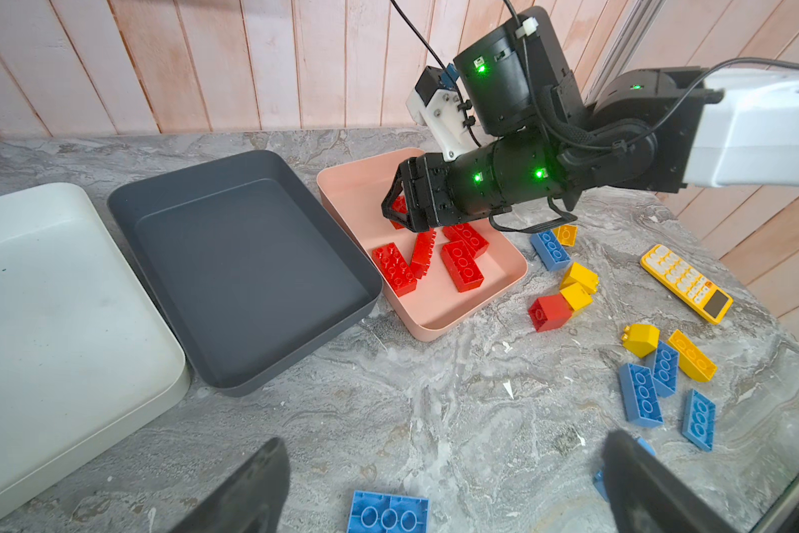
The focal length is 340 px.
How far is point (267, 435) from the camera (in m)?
0.305
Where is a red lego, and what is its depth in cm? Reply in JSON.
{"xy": [387, 255], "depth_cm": 42.8}
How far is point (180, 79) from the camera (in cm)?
48.0
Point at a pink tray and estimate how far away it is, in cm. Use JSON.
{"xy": [434, 308], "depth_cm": 42.3}
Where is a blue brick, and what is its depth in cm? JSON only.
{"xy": [387, 519], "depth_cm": 27.6}
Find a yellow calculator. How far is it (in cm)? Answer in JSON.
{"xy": [668, 268], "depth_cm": 57.7}
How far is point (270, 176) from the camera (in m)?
0.478
